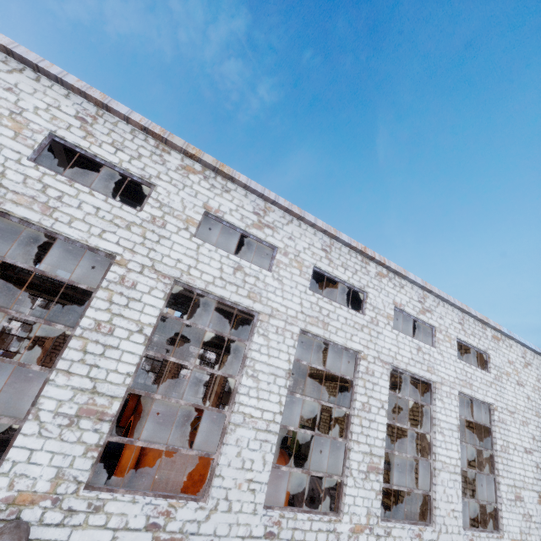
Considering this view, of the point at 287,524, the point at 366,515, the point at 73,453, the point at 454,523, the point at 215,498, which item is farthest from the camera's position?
the point at 454,523

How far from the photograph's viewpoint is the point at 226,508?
700cm

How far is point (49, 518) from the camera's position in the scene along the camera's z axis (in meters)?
5.50

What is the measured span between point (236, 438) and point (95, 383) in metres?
3.93

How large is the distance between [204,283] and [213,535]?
639 cm

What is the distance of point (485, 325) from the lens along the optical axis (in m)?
15.1

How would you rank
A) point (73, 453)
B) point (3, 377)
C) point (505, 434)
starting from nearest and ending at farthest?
point (73, 453) < point (505, 434) < point (3, 377)

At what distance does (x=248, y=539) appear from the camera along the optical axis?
7.03m

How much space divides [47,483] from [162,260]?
17.8ft

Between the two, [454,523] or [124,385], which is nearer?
[124,385]

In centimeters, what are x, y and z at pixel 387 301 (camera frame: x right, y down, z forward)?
(514, 136, 1188)

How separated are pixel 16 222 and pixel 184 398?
126 feet

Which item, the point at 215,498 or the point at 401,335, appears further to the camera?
the point at 401,335

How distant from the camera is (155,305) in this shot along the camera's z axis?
24.5 ft

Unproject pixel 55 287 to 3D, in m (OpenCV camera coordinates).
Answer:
(-16.35, 1.32, 20.56)

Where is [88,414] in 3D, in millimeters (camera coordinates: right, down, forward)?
(-4175, 3303, 6199)

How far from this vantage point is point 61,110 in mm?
7637

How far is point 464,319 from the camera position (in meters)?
14.3

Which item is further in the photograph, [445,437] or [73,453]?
[445,437]

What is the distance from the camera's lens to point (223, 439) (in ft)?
24.7

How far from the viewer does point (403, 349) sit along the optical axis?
11.6 meters

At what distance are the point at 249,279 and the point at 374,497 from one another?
27.6 feet

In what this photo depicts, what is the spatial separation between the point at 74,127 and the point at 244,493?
11.2 metres
